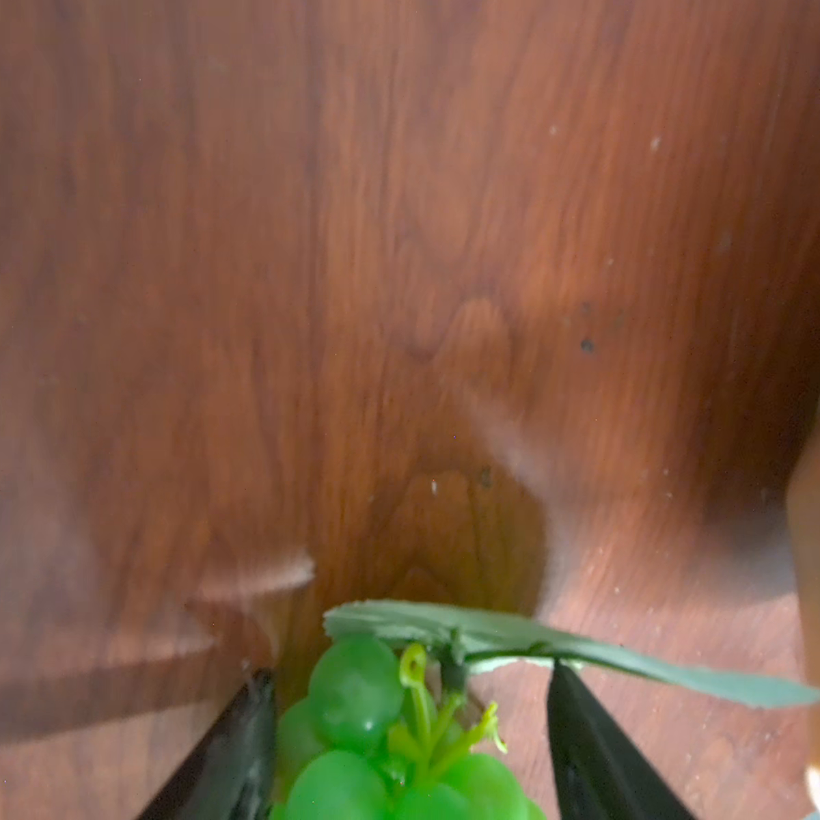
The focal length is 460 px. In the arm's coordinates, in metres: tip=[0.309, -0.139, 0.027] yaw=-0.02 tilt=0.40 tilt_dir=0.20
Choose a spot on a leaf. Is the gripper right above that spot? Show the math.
Leaf: at (488, 639)
Where the gripper would land: (418, 680)
Offset right in the picture ≈ 0.014 m
Offset up in the picture ≈ 0.006 m
Picture right, in the arm's axes = (cos(yaw), sin(yaw)) = (cos(-0.02), sin(-0.02)) = (1.000, -0.020)
Picture up, in the arm's axes = (-sin(yaw), cos(yaw)) = (0.020, 1.000)
Move = offset right × picture right + offset up × picture up = 0.014 × (1.000, -0.020) + 0.006 × (0.020, 1.000) = (0.014, 0.006) m
Goal = tip + move = (0.309, -0.139) + (0.014, 0.006) = (0.323, -0.133) m
Distance to move = √(0.014² + 0.006²) = 0.015 m
Lined up (within 0.02 m)? 0.015 < 0.02, so yes
